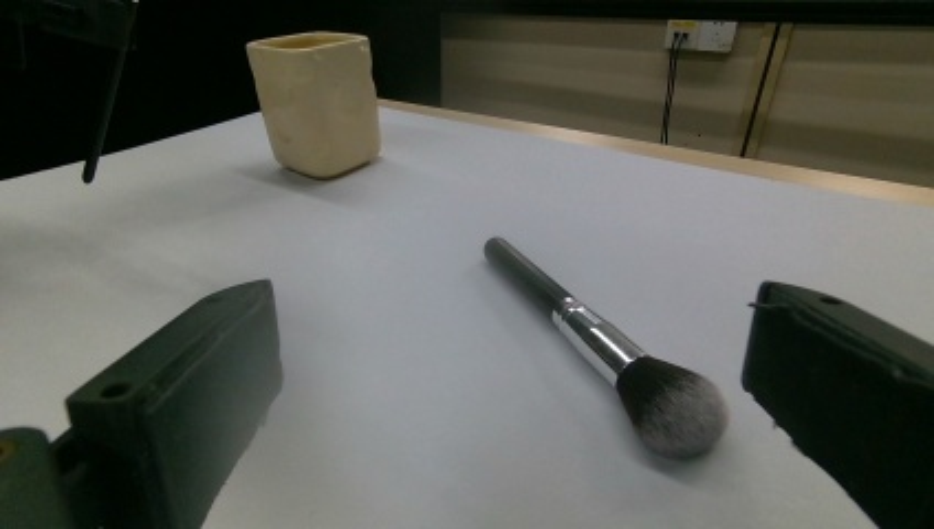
Left/right direction to push the cream square cup seen at (x=313, y=67) to the makeup brush seen at (x=672, y=402): right.
Pushing the cream square cup seen at (x=313, y=67) to the wall socket seen at (x=712, y=34) moves it, in depth from the camera, farther
Horizontal centring requires the wall socket seen at (x=712, y=34) to move toward the left.
